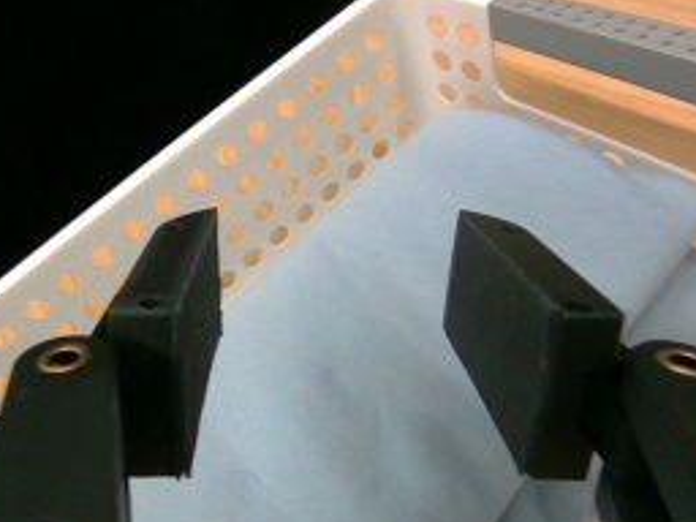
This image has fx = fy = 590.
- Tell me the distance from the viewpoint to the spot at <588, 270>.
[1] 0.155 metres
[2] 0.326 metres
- [1] 0.155 metres
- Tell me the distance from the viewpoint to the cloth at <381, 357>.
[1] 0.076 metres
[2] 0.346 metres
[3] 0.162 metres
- [3] 0.162 metres
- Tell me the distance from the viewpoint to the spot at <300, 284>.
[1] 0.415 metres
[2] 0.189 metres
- [2] 0.189 metres
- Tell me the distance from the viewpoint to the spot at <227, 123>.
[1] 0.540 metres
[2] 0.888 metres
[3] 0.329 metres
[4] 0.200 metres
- [4] 0.200 metres
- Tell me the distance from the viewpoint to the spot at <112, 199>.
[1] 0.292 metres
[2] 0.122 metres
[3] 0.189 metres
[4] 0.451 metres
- [3] 0.189 metres
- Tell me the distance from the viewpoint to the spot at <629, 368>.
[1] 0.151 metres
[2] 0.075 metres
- [2] 0.075 metres
